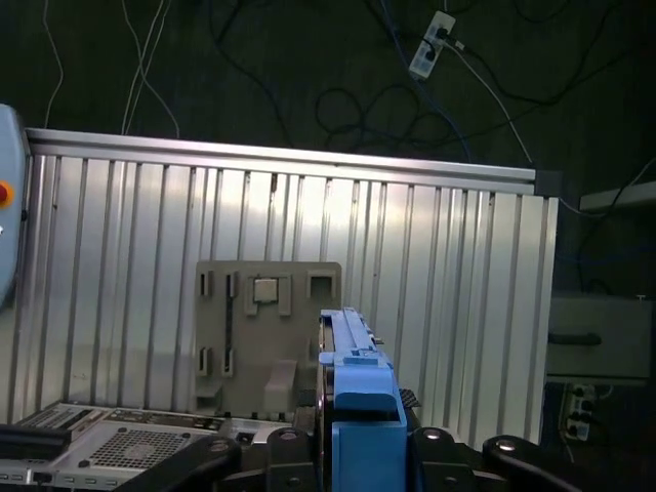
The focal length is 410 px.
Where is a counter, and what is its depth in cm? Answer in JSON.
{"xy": [441, 309], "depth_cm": 59.1}
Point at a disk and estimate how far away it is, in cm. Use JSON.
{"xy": [356, 394], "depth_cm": 12.2}
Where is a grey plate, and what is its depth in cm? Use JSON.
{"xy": [268, 328], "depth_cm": 58.2}
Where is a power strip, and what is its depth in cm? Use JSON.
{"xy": [431, 46], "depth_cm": 141.4}
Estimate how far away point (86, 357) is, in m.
0.59
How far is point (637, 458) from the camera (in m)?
1.41
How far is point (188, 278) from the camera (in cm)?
59.2
